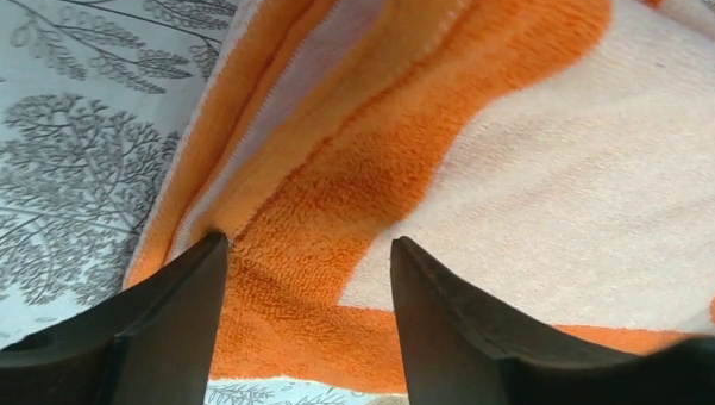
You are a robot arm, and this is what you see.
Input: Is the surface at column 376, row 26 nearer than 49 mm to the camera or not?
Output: No
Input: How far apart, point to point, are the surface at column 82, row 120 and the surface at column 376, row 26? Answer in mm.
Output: Roughly 75 mm
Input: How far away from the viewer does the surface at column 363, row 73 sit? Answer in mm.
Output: Roughly 118 mm
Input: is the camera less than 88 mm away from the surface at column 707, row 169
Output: No
